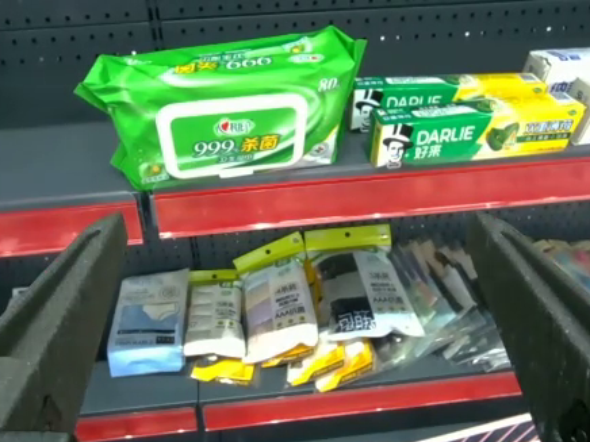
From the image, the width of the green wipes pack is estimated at 10.2cm.
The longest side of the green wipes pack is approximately 17.5cm.
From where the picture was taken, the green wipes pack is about 32.1cm away.
